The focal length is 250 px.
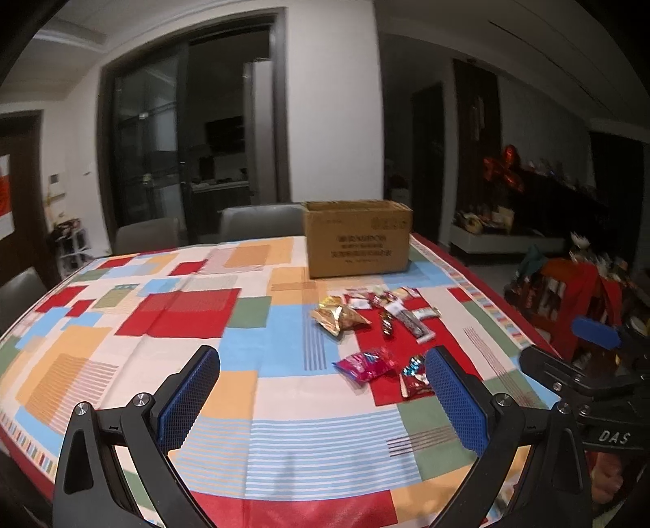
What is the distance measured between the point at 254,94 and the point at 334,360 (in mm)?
1812

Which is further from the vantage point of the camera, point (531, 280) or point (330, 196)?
point (330, 196)

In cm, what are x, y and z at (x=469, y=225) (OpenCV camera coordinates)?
(146.0, -49.9, 212.6)

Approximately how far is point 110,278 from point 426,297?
929mm

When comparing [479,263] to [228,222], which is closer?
[228,222]

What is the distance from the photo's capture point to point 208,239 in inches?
129.57

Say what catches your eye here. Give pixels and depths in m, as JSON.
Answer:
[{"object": "open cardboard box", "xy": [358, 238], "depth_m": 0.522}, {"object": "gold bag", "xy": [339, 319], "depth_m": 0.372}, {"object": "dark red packet", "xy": [414, 384], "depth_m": 0.265}, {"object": "pink packet", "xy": [366, 364], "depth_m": 0.292}, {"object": "table", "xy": [163, 325], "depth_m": 0.401}]

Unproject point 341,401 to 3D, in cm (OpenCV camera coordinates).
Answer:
(2.4, 14.8, 27.0)

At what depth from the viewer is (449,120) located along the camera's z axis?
2132mm

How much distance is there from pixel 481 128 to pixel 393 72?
168.9 centimetres

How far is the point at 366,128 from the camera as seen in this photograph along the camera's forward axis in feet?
4.461

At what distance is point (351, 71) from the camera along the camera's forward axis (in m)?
1.177

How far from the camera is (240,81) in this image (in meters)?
2.639

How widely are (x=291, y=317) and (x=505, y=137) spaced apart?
319.3cm

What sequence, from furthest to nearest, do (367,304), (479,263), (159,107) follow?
(479,263), (159,107), (367,304)

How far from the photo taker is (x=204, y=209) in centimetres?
331.5

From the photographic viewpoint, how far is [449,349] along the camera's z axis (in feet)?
1.090

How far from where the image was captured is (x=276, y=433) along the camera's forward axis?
0.229 m
